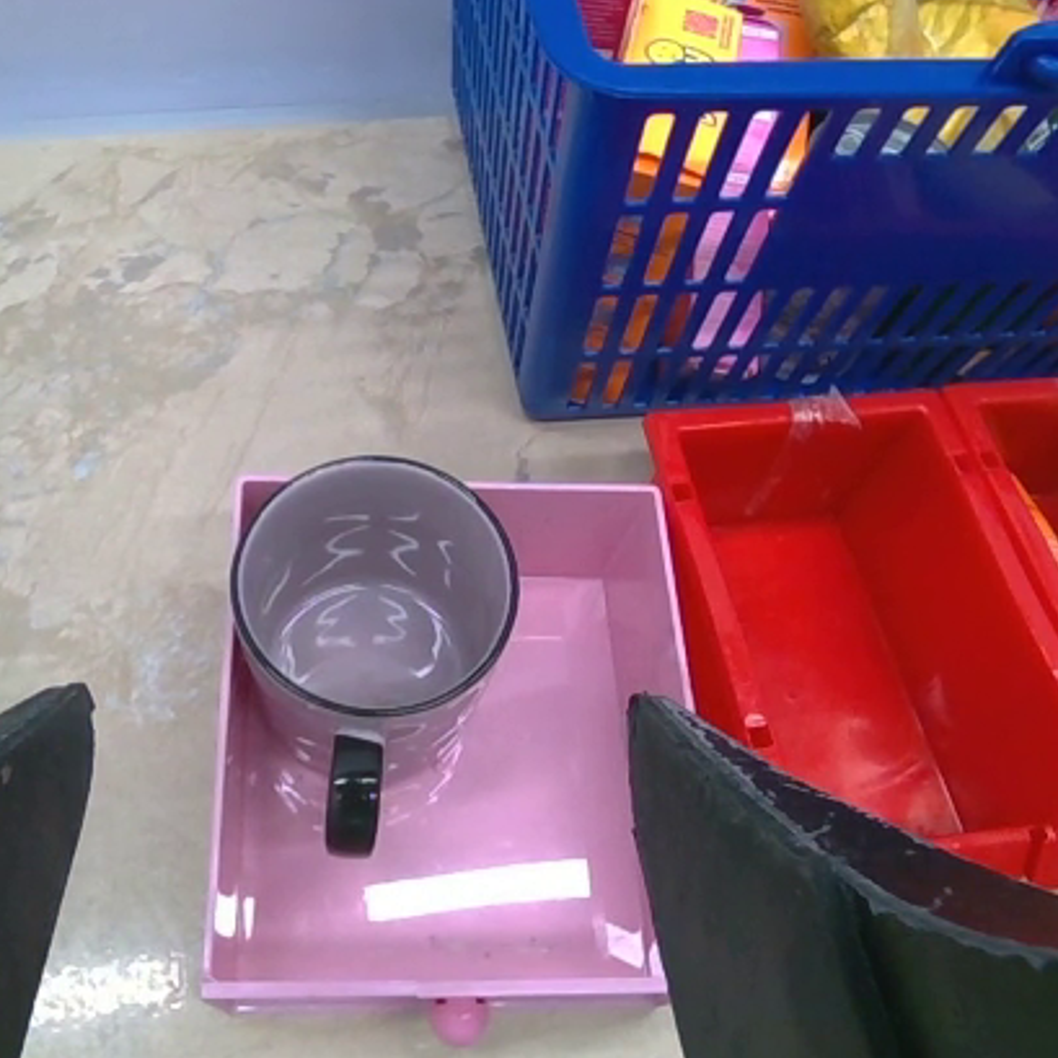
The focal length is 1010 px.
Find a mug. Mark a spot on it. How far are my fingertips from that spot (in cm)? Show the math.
Where the fingertips would meet: pixel (356, 718), depth ≈ 14.8 cm
Mug: pixel (376, 570), depth ≈ 37.1 cm
Ahead = object depth − fingertip depth = 37.1 − 14.8 = 22.3 cm
Right of the fingertips ≈ -0.5 cm
Down from the fingertips ≈ -1.7 cm
Distance = √(ahead² + right² + down²) = √(22.3² + (-0.5)² + (-1.7)²) = 22.4 cm
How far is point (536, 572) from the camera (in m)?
0.41
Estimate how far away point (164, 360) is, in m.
0.46
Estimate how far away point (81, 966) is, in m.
0.34
